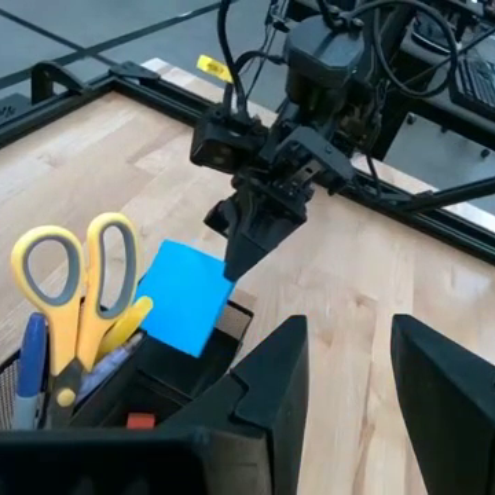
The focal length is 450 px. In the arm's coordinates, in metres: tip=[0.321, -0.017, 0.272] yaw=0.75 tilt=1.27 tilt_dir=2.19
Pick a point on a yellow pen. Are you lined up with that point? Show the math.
Yellow pen: at (125, 327)
Going straight down, the gripper lands: below the picture
Error right in the picture: about -0.066 m
Error up in the picture: about 0.117 m
Picture right, in the arm's axes = (cos(yaw), sin(yaw)) = (cos(0.75), sin(0.75)) = (0.732, 0.682)
Picture up, in the arm's axes = (-sin(yaw), cos(yaw)) = (-0.682, 0.732)
Move = error right * picture right + error up * picture up = -0.066 * (0.732, 0.682) + 0.117 * (-0.682, 0.732) = (-0.128, 0.041) m
Goal = tip + move = (0.321, -0.017) + (-0.128, 0.041) = (0.193, 0.024) m
Distance to move = sqrt((-0.128)^2 + 0.041^2) = 0.134 m
Lined up (within 0.02 m)? 0.134 >= 0.02, so no
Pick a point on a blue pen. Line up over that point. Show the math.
Blue pen: at (33, 349)
Going straight down, the gripper lands: below the picture
Error right in the picture: about -0.108 m
Error up in the picture: about 0.087 m
Picture right, in the arm's axes = (cos(yaw), sin(yaw)) = (cos(0.75), sin(0.75)) = (0.732, 0.682)
Picture up, in the arm's axes = (-sin(yaw), cos(yaw)) = (-0.682, 0.732)
Move = error right * picture right + error up * picture up = -0.108 * (0.732, 0.682) + 0.087 * (-0.682, 0.732) = (-0.138, -0.010) m
Goal = tip + move = (0.321, -0.017) + (-0.138, -0.010) = (0.183, -0.027) m
Distance to move = sqrt((-0.138)^2 + (-0.010)^2) = 0.138 m
Lined up before the move (within 0.02 m)? 0.138 >= 0.02, so no
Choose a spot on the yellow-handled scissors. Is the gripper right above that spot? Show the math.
Yellow-handled scissors: at (79, 323)
Going straight down, the gripper lands: below the picture
Error right in the picture: about -0.092 m
Error up in the picture: about 0.109 m
Picture right, in the arm's axes = (cos(yaw), sin(yaw)) = (cos(0.75), sin(0.75)) = (0.732, 0.682)
Picture up, in the arm's axes = (-sin(yaw), cos(yaw)) = (-0.682, 0.732)
Move = error right * picture right + error up * picture up = -0.092 * (0.732, 0.682) + 0.109 * (-0.682, 0.732) = (-0.142, 0.017) m
Goal = tip + move = (0.321, -0.017) + (-0.142, 0.017) = (0.179, 0.000) m
Distance to move = sqrt((-0.142)^2 + 0.017^2) = 0.143 m
Lined up (within 0.02 m)? 0.143 >= 0.02, so no
